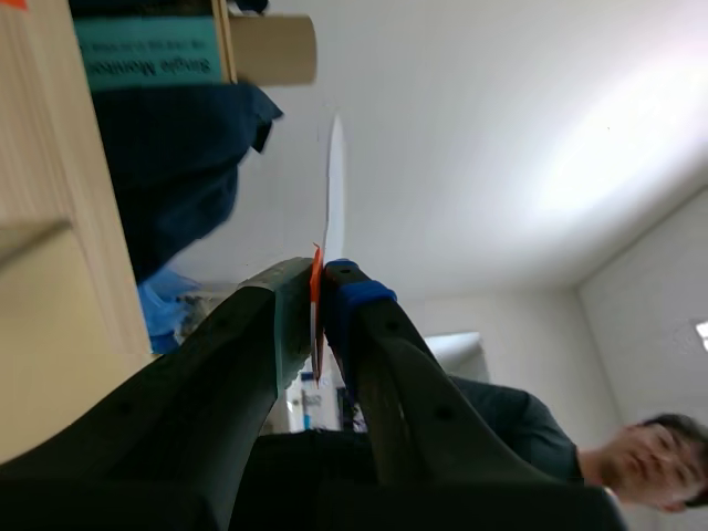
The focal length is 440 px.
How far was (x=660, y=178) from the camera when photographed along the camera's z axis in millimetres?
1615

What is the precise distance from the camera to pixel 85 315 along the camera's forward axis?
0.337 meters

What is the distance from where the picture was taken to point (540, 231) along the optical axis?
1.919m

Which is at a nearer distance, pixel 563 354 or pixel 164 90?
pixel 164 90

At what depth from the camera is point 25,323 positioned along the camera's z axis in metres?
0.267

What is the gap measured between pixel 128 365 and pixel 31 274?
0.149 metres

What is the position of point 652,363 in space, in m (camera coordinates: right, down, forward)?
(1.427, 0.493, 2.097)

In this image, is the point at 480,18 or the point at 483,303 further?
the point at 483,303

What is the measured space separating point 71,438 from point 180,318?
1.964 meters

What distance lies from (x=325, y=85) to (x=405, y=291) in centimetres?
145.9

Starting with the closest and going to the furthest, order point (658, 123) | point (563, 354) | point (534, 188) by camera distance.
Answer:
1. point (658, 123)
2. point (534, 188)
3. point (563, 354)

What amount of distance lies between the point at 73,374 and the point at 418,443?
13.28 inches

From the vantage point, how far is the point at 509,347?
2.505m

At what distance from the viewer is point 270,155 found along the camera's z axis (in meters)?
1.271

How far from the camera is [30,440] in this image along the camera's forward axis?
261 mm

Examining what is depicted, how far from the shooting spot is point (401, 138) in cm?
127.2

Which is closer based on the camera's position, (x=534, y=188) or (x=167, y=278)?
(x=534, y=188)

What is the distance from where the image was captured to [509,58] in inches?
41.40

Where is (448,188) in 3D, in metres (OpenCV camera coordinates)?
(0.310, -0.264, 1.537)

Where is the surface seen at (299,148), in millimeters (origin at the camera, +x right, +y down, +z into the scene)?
(-180, -333, 1261)

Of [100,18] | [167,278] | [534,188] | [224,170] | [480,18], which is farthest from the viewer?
[167,278]

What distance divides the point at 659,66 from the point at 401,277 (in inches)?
53.00

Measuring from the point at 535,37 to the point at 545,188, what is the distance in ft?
2.293
